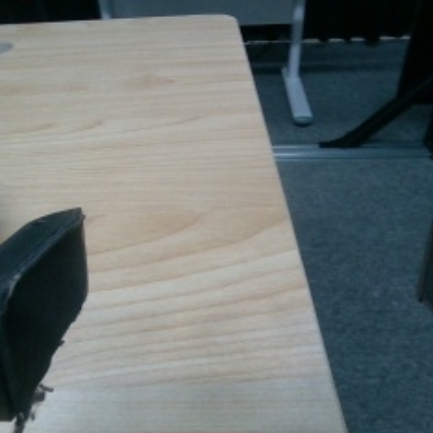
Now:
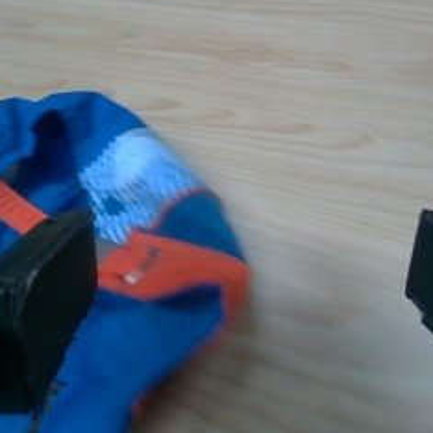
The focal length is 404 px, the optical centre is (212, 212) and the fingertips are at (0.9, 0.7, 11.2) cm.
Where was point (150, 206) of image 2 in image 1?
out of view
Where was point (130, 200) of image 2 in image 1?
out of view
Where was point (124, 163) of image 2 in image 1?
out of view
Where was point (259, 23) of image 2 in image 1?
[9, 74]
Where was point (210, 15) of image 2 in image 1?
out of view
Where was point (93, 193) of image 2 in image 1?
out of view
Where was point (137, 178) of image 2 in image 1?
out of view
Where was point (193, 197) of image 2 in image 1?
out of view
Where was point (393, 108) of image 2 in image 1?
[119, 103]
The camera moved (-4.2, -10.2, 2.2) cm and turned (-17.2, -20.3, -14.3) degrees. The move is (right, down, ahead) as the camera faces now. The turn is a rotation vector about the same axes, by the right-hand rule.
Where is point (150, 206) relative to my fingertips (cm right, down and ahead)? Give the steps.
Same point in image 1: out of view, so can't triangulate
Depth by eye ≈ 18.8 cm
Right of the camera = (x - centre x) * depth / focal length = (150 - 212) * 18.8 / 404 = -2.9 cm
Down from the camera = (y - centre y) * depth / focal length = (206 - 212) * 18.8 / 404 = -0.3 cm
From the fingertips = (right, down, depth) - fingertips = (-2.9, -0.3, 18.8) - (0.9, 0.7, 11.2) = (-3.8, -1.0, 7.6) cm
Is that point where the fingertips would close? no
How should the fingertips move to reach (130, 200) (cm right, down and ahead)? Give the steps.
Same point in image 1: out of view, so can't triangulate
Depth by eye ≈ 19.3 cm
Right of the camera = (x - centre x) * depth / focal length = (130 - 212) * 19.3 / 404 = -3.9 cm
Down from the camera = (y - centre y) * depth / focal length = (200 - 212) * 19.3 / 404 = -0.6 cm
From the fingertips = (right, down, depth) - fingertips = (-3.9, -0.6, 19.3) - (0.9, 0.7, 11.2) = (-4.8, -1.3, 8.1) cm
Is that point where the fingertips would close? no
